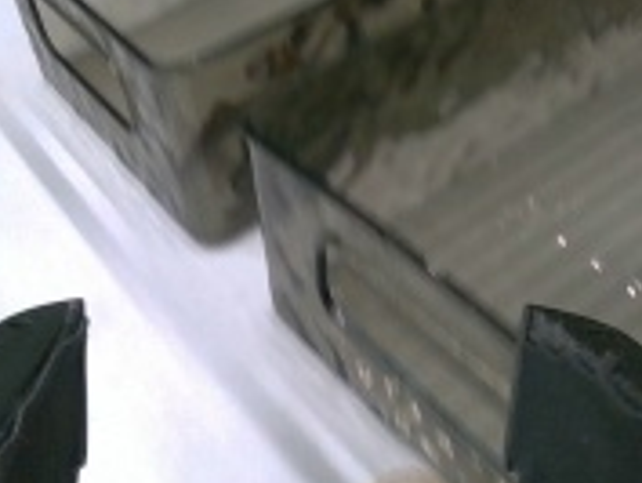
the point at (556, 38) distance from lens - 28.7 centimetres
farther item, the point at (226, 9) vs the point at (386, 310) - the point at (226, 9)
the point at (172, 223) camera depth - 29.0 centimetres
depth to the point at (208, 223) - 27.3 centimetres
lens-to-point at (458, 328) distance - 16.7 centimetres
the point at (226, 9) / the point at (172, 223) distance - 14.2 centimetres
